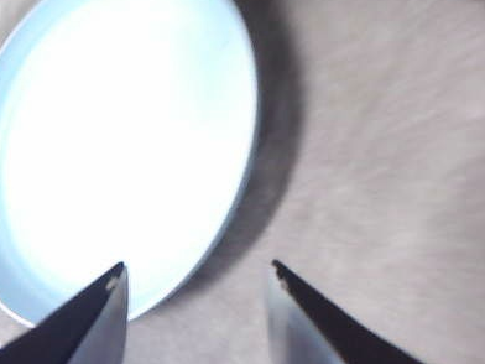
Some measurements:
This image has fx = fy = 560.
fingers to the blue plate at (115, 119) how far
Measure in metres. 0.195 metres in a straight line.
